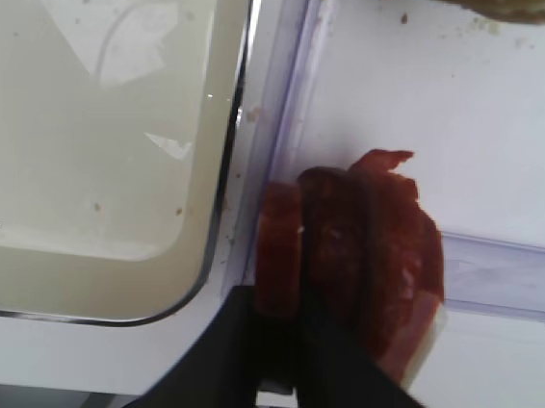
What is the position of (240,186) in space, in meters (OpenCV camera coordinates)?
(-0.012, -0.007, 0.171)

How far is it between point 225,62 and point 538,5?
93 mm

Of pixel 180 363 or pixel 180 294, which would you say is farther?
pixel 180 294

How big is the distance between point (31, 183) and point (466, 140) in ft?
0.503

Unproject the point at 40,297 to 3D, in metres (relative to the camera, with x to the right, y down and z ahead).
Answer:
(-0.077, 0.031, 0.160)

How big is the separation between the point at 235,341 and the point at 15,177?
0.111 m

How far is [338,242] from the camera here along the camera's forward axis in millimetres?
123

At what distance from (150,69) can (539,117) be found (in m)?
0.137

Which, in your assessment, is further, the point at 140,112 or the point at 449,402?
the point at 449,402

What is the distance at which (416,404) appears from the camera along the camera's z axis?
2.78 inches

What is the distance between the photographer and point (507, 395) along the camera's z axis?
23.5cm

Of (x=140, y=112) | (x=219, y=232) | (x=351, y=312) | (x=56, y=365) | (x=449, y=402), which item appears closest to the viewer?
(x=351, y=312)

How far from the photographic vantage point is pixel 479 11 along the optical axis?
0.091 meters

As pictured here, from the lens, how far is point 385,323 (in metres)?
0.120

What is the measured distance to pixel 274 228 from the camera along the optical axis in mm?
101

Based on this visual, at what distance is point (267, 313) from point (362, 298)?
0.104 ft

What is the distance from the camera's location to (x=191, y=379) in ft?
0.255

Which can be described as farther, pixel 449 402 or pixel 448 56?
pixel 449 402

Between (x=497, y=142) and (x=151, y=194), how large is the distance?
127 millimetres

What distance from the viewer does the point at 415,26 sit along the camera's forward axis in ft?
0.497

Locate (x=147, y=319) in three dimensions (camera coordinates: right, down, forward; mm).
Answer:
(-42, 39, 161)

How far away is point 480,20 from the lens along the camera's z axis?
0.501ft

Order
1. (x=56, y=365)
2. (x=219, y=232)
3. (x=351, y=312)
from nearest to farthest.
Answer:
(x=351, y=312) → (x=219, y=232) → (x=56, y=365)
